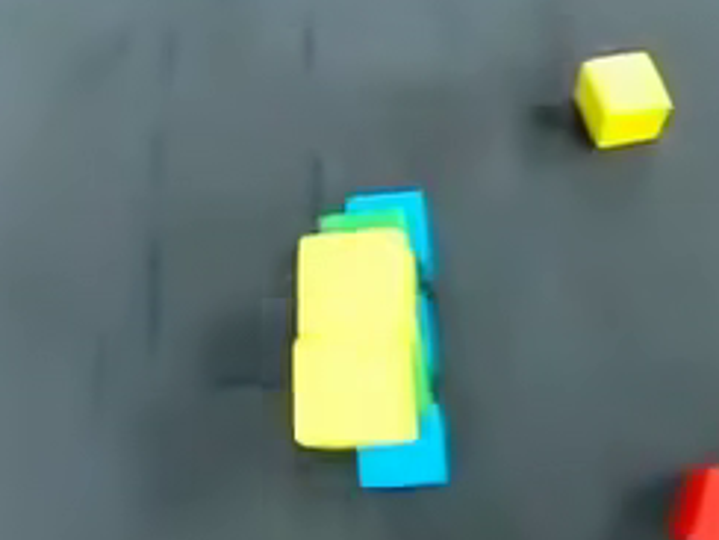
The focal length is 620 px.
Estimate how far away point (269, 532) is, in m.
0.26
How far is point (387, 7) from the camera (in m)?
0.29
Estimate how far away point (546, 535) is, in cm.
24.0
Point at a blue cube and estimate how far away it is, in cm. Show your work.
Position in the image: (393, 464)
Edges: (359, 451), (447, 444)
Apparent span = √((447 − 359)² + (451 − 444)²) = 88 px
Physical span ≈ 3.2 cm
Depth = focal length × physical span ÷ apparent span = 620 × 3.2 ÷ 88 = 22.5 cm
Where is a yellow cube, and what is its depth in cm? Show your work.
Position in the image: (352, 388)
Edges: (293, 392), (414, 392)
Apparent span = 414 − 293 = 121 px
Physical span ≈ 3.4 cm
Depth = focal length × physical span ÷ apparent span = 620 × 3.4 ÷ 121 = 17.4 cm
